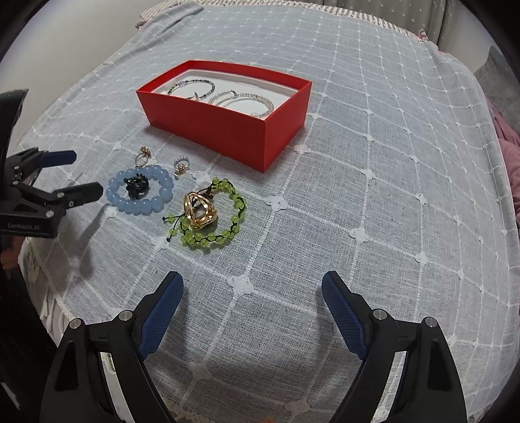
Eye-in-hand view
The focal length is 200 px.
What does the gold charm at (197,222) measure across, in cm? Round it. 2 centimetres
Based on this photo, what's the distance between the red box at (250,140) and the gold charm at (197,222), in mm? 75 millimetres
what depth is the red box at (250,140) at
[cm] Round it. 15 centimetres
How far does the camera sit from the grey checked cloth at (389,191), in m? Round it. 0.16 metres
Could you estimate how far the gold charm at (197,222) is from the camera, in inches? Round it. 6 inches
